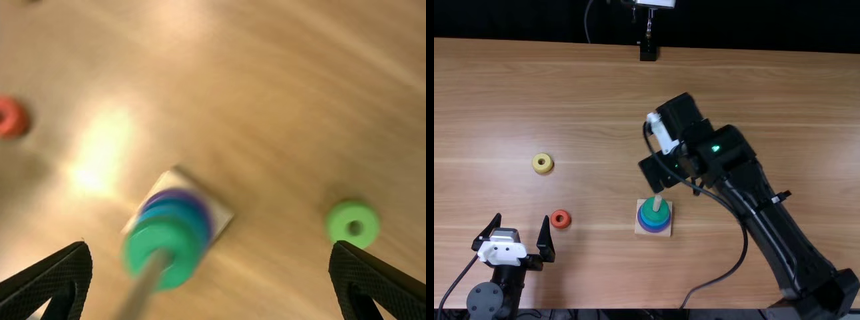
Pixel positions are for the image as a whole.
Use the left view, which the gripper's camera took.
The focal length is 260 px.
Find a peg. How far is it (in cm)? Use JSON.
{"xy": [150, 272], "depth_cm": 16.6}
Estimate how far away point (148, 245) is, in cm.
19.6
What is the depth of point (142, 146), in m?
0.284
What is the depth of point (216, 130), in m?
0.280
